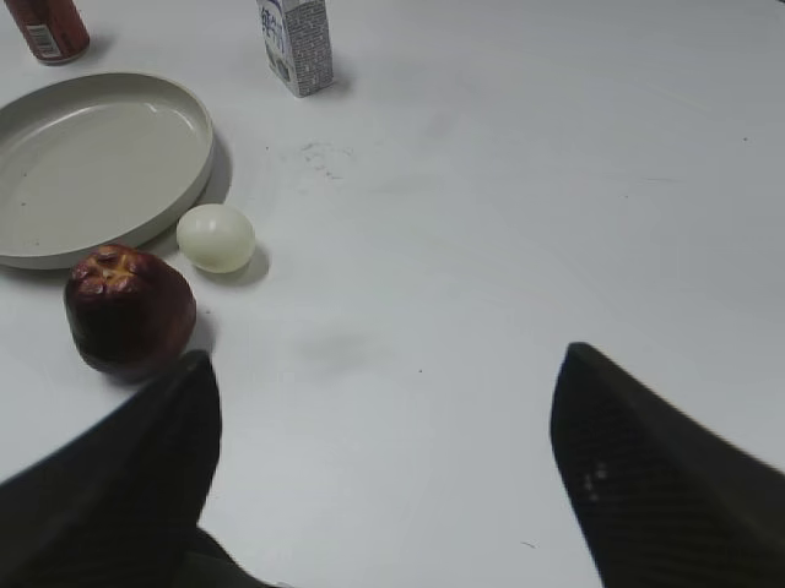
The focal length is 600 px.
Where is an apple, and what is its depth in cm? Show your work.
Position in the image: (129, 309)
Opposite edges: (66, 283), (187, 343)
Apparent size = √((187 − 66)² + (343 − 283)²) = 135 px
Actual size ≈ 7.0 cm
Depth = focal length × actual size ÷ apparent size = 600 × 7.0 ÷ 135 = 31.1 cm
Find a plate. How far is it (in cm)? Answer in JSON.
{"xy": [185, 183], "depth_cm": 45.0}
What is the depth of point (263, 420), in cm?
33.6
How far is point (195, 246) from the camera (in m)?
0.369
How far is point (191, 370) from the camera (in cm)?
10.6
